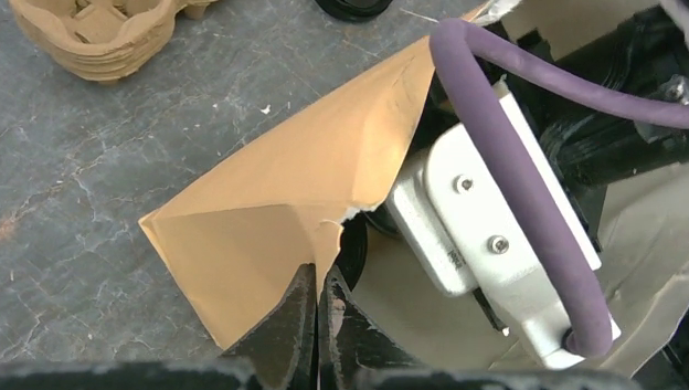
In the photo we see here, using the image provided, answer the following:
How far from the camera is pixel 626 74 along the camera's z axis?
0.17 meters

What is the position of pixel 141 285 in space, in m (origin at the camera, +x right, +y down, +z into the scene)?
(-0.156, 0.069, 0.356)

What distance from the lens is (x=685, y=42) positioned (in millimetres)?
160

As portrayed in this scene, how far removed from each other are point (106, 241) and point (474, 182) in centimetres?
31.9

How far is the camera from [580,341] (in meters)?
0.12

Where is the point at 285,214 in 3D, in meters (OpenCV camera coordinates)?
(-0.019, 0.006, 0.153)

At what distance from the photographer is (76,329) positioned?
13.06 inches

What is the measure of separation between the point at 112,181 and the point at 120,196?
0.01 m

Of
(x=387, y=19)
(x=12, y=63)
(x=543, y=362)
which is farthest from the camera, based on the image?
(x=387, y=19)

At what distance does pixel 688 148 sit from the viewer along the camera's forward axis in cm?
16.8

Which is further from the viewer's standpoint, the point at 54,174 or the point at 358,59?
the point at 358,59

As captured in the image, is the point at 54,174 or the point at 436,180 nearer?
the point at 436,180

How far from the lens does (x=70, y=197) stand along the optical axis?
1.195 ft

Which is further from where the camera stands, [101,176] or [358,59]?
[358,59]

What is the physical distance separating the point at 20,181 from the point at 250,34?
244mm

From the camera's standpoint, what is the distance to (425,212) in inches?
5.53

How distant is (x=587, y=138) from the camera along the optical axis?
0.18 m

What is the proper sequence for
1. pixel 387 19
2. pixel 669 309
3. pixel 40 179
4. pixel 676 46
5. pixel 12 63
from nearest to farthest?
pixel 676 46 < pixel 669 309 < pixel 40 179 < pixel 12 63 < pixel 387 19

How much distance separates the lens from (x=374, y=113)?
0.15 meters

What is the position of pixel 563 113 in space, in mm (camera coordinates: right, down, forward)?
(82, -31, 184)

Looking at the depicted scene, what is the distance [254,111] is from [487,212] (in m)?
0.34

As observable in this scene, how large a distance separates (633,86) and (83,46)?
0.34 m

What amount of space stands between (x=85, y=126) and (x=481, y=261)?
0.37 m
